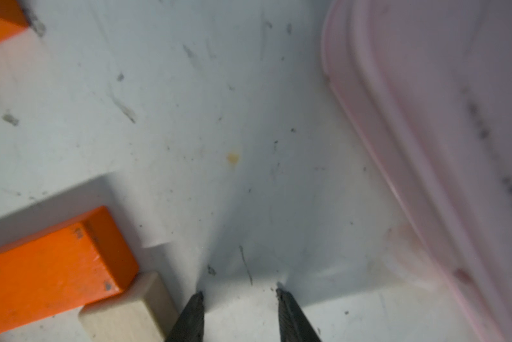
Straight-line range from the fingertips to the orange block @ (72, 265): 64 millimetres.
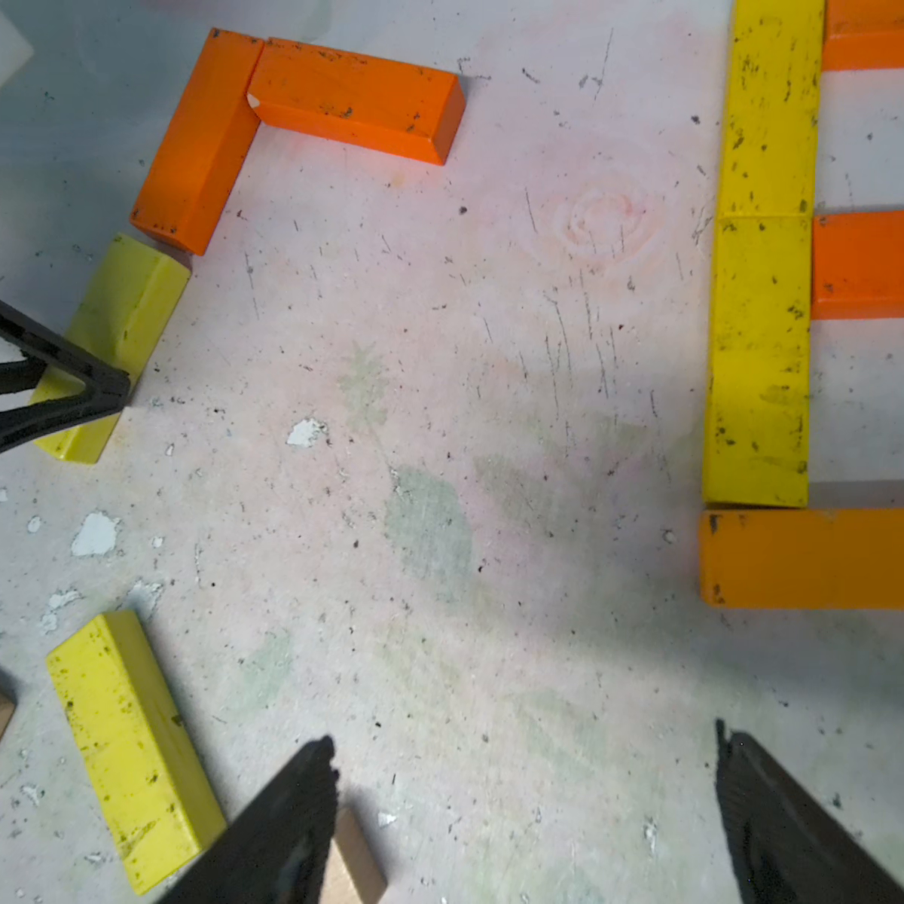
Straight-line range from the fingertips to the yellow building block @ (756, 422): 121 millimetres.
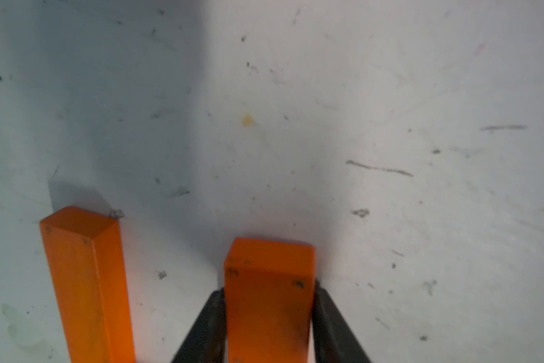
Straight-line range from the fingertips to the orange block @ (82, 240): 74 millimetres.
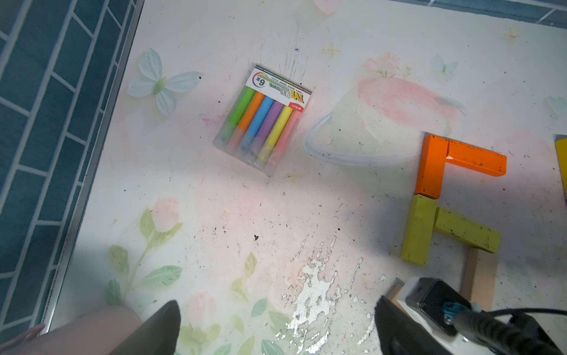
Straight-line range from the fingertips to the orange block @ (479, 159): 381 millimetres.
